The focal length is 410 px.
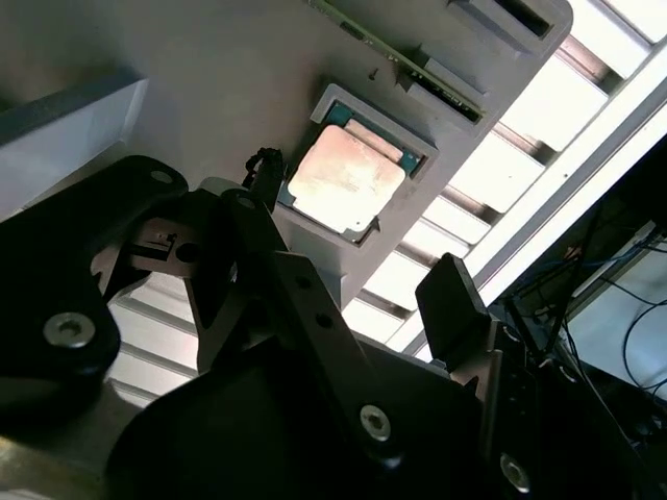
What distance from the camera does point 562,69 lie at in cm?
18.0

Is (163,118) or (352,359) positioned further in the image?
(163,118)

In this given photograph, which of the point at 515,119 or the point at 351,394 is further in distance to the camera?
the point at 515,119

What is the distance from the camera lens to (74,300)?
6.5 centimetres

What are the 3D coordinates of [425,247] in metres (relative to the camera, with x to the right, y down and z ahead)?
(0.053, 0.000, 0.232)

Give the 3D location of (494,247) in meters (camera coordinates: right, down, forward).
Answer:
(0.091, 0.000, 0.231)

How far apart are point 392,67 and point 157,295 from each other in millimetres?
185

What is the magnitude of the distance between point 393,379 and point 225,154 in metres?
0.146

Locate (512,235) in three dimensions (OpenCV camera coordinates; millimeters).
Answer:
(99, -6, 227)

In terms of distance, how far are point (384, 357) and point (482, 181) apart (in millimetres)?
147

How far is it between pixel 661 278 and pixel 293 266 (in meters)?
1.361

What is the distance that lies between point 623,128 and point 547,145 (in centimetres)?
3.5

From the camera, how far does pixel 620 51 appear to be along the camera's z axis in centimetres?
17.7

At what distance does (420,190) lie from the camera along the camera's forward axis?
20.5cm

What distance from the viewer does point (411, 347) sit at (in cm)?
27.4

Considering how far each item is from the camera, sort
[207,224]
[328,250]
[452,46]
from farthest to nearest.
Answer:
[328,250] → [452,46] → [207,224]

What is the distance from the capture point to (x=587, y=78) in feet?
0.598

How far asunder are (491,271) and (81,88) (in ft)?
0.714

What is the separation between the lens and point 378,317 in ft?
0.853

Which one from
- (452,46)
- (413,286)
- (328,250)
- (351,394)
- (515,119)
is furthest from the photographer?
(413,286)

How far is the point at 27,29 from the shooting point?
0.553ft

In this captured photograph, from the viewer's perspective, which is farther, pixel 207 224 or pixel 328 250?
pixel 328 250

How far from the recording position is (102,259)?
80mm
